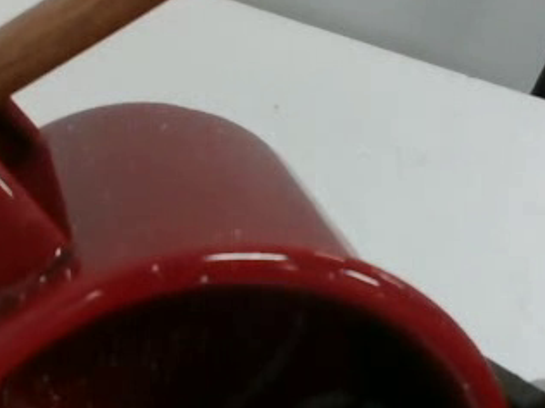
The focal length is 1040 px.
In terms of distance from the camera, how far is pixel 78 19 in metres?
0.152

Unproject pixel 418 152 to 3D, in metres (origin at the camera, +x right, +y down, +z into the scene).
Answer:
(0.075, -0.027, 0.545)

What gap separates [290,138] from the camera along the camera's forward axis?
539 millimetres

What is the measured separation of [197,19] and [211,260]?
465mm

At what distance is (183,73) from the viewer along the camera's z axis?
55.8 cm

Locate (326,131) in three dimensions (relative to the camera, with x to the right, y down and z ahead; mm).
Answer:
(28, -38, 546)

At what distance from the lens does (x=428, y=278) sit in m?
0.493

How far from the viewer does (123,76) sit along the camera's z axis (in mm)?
550

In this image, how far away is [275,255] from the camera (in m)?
0.136

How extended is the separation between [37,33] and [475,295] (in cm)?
36.7

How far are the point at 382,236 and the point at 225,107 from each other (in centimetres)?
11.0

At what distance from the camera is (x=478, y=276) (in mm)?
497

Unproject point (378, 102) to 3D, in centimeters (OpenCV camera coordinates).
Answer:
(5.7, -5.4, 56.5)

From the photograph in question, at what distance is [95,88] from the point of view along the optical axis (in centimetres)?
54.3

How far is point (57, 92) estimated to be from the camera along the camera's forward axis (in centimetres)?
53.8

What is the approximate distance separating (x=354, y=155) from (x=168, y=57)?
11.5 centimetres
